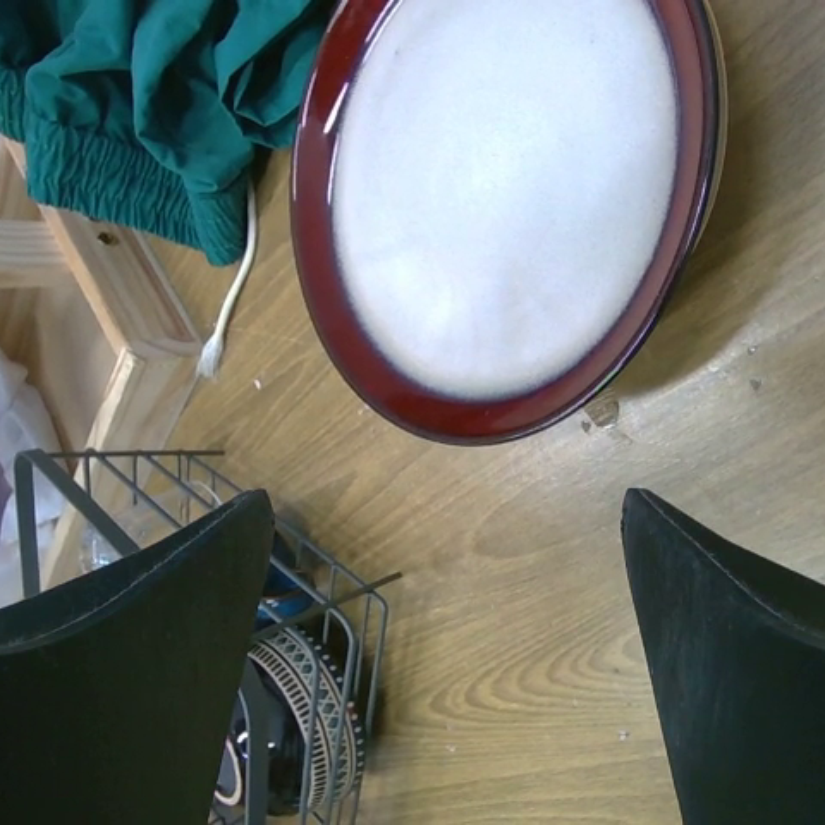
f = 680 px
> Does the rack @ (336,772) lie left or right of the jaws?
left
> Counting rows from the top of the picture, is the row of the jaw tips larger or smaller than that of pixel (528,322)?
larger
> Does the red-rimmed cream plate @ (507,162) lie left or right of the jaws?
right
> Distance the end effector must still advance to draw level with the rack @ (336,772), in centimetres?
0.6 cm
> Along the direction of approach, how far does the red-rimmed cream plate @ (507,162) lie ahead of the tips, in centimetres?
13.3 cm
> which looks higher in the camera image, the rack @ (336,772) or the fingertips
the fingertips
